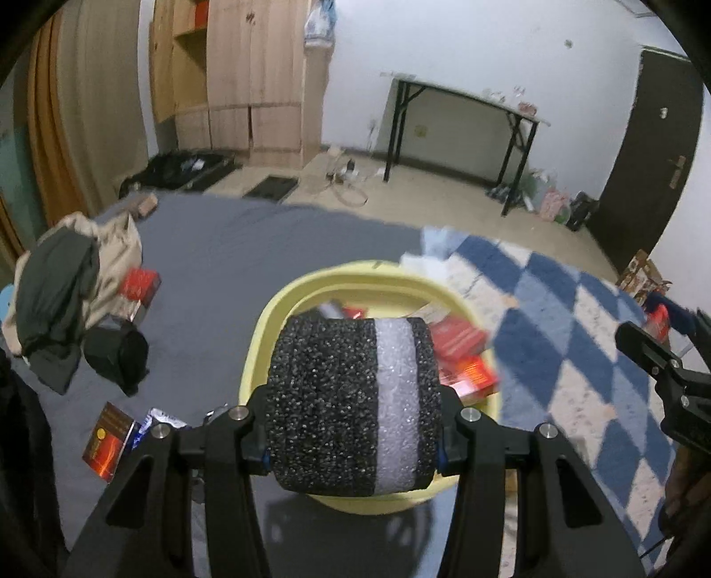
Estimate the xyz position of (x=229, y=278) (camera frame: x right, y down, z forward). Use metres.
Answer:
(-0.163, -0.019, 0.348)

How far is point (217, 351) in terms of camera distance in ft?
0.92

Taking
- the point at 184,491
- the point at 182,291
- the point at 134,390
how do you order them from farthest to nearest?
the point at 182,291
the point at 134,390
the point at 184,491

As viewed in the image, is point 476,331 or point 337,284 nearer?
point 476,331

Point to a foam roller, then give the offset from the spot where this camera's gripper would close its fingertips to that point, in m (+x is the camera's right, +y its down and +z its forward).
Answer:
(350,400), offset (0.001, -0.004, -0.057)

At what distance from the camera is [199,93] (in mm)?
1294

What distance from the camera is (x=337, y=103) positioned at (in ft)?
5.17

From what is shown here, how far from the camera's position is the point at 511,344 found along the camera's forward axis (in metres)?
0.31

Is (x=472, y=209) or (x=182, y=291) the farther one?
(x=472, y=209)

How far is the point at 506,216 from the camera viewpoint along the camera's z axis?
1.48 m

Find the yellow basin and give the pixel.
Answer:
[284, 306]

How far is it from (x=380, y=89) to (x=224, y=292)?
69.98 inches

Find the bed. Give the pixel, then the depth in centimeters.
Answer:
(249, 248), 38.7 centimeters

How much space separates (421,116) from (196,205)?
1662 millimetres

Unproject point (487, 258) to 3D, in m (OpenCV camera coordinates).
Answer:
(0.223, -0.053, 0.404)

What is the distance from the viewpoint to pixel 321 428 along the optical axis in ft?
0.23

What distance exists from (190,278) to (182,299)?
36 mm

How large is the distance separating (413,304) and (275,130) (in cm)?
158.1

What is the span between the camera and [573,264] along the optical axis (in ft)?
4.05

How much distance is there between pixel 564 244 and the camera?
137.2 cm
